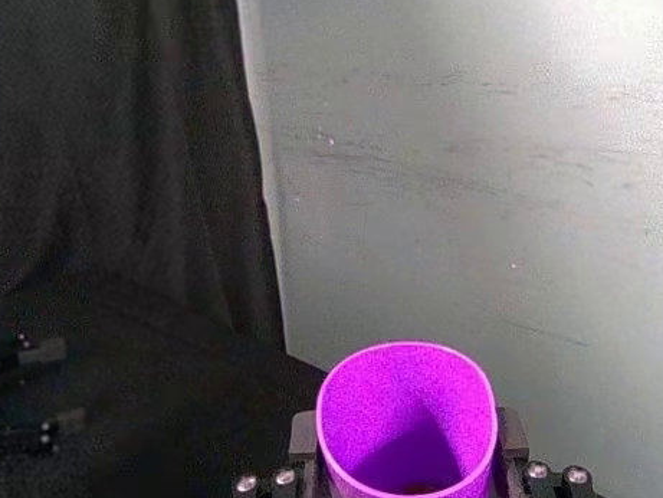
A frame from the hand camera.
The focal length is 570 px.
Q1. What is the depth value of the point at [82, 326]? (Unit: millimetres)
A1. 758 millimetres

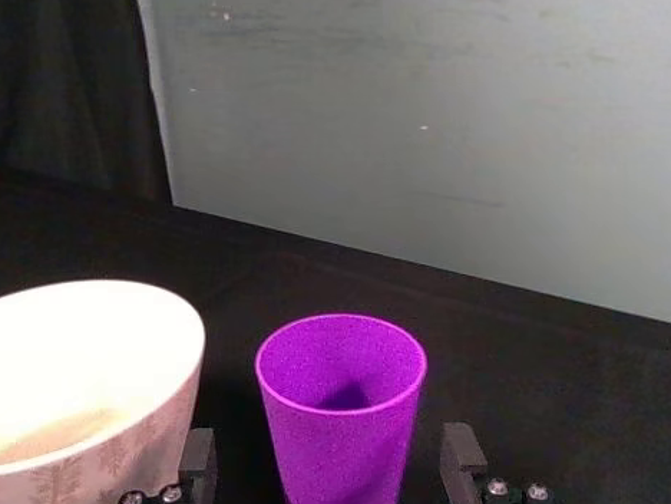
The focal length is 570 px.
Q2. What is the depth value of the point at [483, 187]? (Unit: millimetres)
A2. 724 millimetres

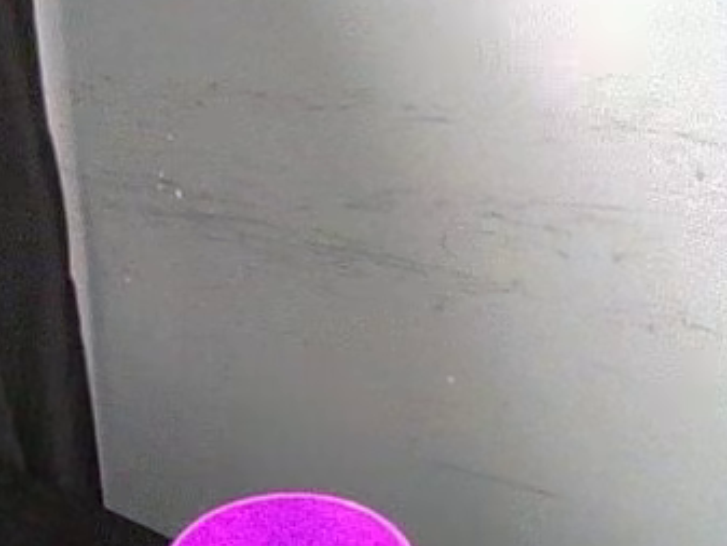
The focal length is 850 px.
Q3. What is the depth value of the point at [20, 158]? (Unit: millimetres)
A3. 894 millimetres

